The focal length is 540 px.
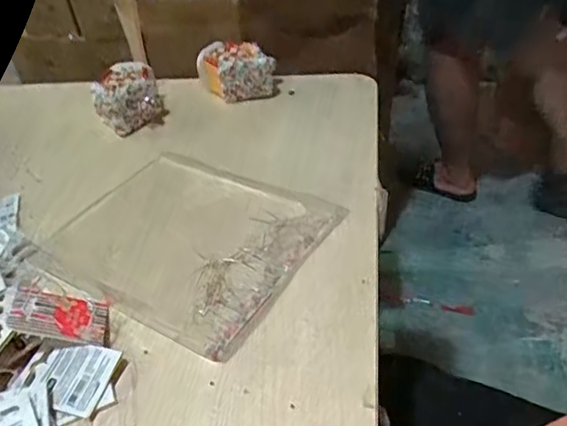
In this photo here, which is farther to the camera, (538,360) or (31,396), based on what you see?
(538,360)

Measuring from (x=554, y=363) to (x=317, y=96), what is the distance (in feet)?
2.579

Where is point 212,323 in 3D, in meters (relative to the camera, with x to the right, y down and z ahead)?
(-0.049, 0.076, 0.376)

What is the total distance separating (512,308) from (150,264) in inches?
36.90

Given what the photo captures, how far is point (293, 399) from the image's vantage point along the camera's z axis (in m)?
0.327

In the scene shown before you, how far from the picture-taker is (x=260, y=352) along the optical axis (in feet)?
1.160

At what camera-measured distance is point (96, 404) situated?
33.7 cm

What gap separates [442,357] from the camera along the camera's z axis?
109.8 centimetres

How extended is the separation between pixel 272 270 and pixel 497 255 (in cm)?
101.0

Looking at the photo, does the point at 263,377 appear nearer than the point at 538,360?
Yes

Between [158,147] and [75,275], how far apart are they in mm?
186

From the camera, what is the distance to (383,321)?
1166 mm

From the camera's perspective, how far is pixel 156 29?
110.9 cm

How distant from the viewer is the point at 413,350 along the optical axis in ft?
3.683

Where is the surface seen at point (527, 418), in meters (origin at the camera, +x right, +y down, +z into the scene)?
(0.217, 0.182, 0.475)

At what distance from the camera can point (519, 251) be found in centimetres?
126.4

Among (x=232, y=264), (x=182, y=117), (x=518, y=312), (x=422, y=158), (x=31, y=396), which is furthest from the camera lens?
(x=422, y=158)

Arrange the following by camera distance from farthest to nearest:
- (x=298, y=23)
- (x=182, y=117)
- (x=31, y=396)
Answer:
(x=298, y=23)
(x=182, y=117)
(x=31, y=396)

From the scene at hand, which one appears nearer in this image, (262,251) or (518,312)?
(262,251)

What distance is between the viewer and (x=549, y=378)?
3.368 feet

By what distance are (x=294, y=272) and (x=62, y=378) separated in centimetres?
16.9

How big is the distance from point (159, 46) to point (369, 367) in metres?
0.968

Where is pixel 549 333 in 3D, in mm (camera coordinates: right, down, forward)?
(548, 247, 1100)
